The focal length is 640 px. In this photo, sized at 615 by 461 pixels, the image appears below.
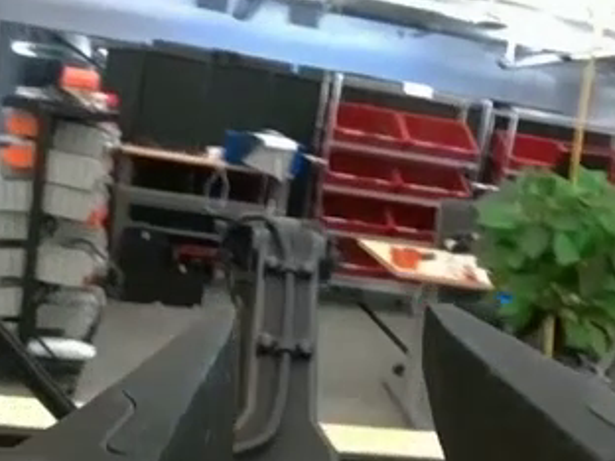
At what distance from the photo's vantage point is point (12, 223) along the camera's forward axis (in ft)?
8.307

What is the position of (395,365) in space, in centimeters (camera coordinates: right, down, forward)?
(48.8, 76.3, 365.1)

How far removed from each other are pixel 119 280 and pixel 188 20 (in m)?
2.259

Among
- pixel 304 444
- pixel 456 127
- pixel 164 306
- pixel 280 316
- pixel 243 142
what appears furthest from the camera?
pixel 456 127

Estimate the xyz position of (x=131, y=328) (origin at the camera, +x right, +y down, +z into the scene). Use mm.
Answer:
(-973, 535, 3447)

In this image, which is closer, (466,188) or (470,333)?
(470,333)

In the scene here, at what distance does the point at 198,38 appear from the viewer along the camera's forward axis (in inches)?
195.05

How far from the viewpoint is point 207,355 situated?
0.082 meters

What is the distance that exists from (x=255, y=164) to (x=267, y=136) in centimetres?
25.0

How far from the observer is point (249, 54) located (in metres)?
4.964

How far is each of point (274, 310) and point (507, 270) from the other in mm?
318

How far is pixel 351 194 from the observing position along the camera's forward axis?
4.599 m

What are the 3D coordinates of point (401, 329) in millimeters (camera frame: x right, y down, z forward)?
(618, 667, 4333)

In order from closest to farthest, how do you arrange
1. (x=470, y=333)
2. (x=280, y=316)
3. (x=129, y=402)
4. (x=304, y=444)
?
1. (x=129, y=402)
2. (x=470, y=333)
3. (x=304, y=444)
4. (x=280, y=316)

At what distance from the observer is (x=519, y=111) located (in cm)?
517.7

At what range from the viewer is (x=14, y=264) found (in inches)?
100.37

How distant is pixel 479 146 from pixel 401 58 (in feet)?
3.188

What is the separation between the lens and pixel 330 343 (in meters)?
3.832

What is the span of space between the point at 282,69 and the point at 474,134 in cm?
151.3

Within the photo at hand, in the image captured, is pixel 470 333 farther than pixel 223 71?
No

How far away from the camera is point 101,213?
9.584ft

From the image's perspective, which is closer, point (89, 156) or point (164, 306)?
point (89, 156)

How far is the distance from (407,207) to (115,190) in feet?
6.854
